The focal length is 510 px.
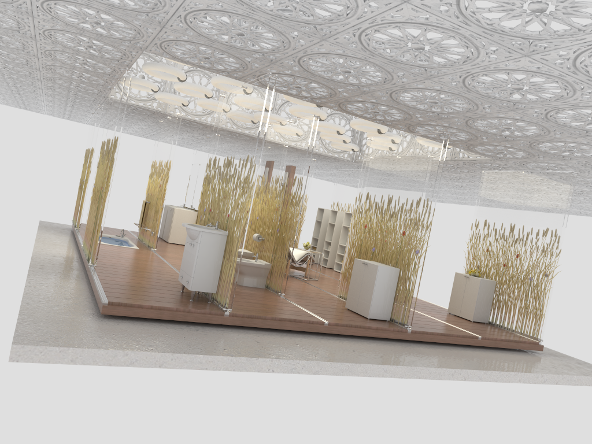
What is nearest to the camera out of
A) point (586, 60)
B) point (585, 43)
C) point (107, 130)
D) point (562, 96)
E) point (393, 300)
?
point (585, 43)

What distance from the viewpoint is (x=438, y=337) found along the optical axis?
266 inches

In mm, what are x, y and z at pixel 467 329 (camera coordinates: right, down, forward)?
(2537, 1587, 7587)

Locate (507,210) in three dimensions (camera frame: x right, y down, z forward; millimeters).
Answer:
(3556, -189, 8604)

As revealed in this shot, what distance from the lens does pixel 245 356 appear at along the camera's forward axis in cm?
461

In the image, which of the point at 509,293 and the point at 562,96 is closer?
the point at 562,96

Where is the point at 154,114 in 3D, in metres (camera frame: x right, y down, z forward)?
(-3.25, -2.45, 11.74)

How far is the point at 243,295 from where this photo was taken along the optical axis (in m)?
6.77

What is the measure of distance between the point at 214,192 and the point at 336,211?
22.9 ft

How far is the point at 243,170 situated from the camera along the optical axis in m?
5.69

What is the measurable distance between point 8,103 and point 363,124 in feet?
38.4

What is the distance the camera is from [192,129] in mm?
13106

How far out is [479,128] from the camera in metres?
6.92

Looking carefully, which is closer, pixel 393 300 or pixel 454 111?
pixel 454 111

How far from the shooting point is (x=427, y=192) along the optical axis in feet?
21.9

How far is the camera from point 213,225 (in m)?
6.01

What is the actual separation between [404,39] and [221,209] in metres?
2.95

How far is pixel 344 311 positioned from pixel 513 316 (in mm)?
3043

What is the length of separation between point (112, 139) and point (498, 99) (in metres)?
4.68

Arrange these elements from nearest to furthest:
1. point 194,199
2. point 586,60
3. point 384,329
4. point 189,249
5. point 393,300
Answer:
point 586,60 → point 189,249 → point 384,329 → point 393,300 → point 194,199

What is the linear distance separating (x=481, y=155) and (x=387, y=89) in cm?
362

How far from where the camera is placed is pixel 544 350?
804cm

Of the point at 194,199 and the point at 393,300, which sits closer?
the point at 393,300
